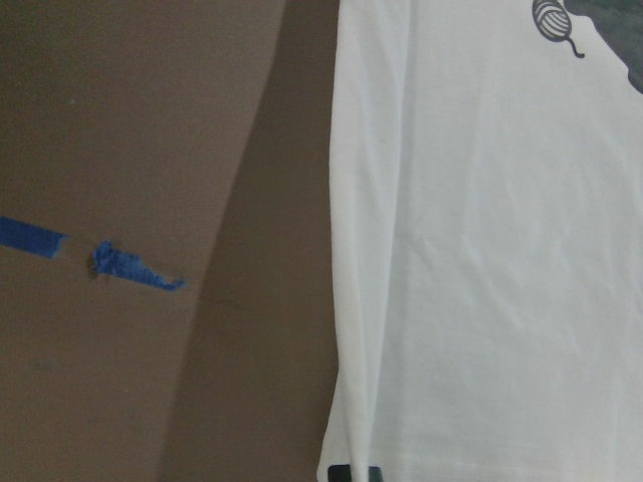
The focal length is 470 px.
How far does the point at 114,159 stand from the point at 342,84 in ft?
0.337

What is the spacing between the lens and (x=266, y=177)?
0.212 meters

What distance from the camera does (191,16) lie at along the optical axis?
20.6cm

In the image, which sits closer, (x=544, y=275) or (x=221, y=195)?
(x=221, y=195)

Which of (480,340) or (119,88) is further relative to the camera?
(480,340)

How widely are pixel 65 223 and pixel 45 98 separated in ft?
0.163

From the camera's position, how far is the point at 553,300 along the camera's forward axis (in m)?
0.267

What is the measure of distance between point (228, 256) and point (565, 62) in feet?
0.783

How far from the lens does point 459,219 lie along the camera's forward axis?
0.248 metres

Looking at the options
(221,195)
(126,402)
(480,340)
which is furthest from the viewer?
(480,340)

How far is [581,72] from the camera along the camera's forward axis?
0.291 m

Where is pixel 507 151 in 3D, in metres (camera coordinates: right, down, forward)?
(0.105, -0.052, 0.265)

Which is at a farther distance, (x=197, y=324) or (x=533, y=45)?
(x=533, y=45)

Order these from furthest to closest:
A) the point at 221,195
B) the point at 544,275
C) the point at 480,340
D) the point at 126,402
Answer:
the point at 544,275 > the point at 480,340 > the point at 221,195 > the point at 126,402

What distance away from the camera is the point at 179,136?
0.655ft

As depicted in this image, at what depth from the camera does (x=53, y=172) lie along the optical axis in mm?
181

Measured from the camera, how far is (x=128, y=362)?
185 mm

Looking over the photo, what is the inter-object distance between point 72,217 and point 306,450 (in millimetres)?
140

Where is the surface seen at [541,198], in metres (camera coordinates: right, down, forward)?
(0.127, -0.026, 0.271)

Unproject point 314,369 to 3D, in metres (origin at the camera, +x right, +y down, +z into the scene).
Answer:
(-0.003, 0.057, 0.213)

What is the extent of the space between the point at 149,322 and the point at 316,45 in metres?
0.150

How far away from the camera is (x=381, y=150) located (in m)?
0.219

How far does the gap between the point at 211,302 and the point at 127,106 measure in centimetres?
8.8
